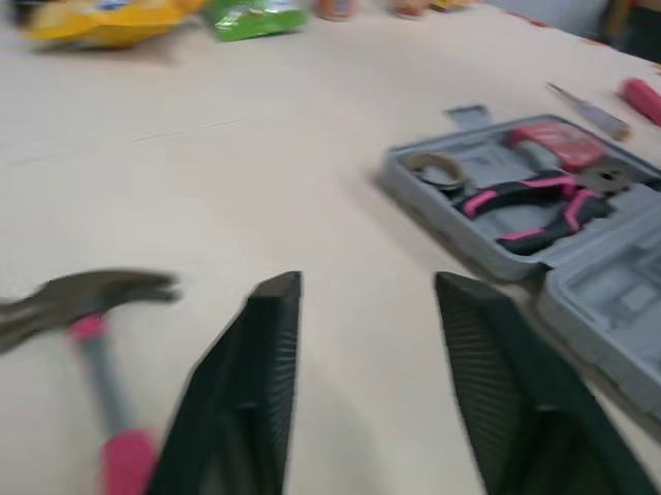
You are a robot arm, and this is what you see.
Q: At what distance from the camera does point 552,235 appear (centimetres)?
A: 23.4 cm
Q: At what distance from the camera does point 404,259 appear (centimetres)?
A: 21.6 cm
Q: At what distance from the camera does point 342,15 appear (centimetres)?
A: 55.4 cm
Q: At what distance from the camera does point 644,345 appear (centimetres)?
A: 19.3 cm
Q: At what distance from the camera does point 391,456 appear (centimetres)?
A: 14.4 cm
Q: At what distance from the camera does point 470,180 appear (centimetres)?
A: 26.9 cm
